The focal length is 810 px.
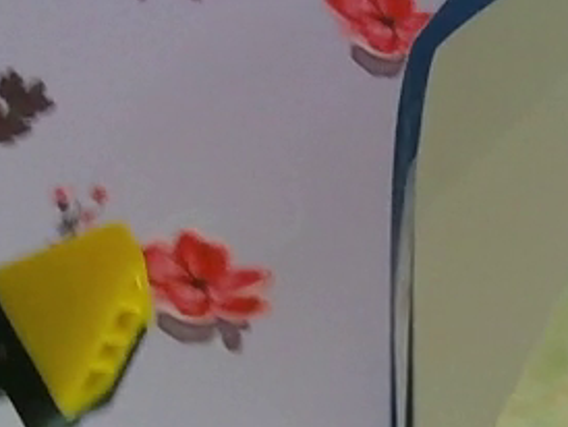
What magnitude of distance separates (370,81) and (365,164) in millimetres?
72

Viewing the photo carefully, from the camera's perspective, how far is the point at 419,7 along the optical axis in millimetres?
716

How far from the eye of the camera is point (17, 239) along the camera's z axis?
638 mm

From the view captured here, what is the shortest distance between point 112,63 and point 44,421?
1.413ft

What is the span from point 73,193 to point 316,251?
198 mm

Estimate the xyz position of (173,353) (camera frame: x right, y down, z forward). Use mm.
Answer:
(-87, 113, 659)

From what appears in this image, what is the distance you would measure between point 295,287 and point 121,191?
0.160 metres

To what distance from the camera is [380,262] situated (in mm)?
700

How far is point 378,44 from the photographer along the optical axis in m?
0.707

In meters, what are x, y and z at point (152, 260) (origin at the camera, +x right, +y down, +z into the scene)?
(-0.102, 0.038, 0.658)

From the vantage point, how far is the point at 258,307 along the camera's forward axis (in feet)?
2.214

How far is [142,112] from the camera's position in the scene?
2.174 feet

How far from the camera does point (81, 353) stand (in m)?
0.269

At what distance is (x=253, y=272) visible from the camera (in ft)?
2.216

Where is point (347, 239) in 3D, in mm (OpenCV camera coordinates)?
(55, 23, 694)

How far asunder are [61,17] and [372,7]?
0.253 m

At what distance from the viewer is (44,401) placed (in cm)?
27.5
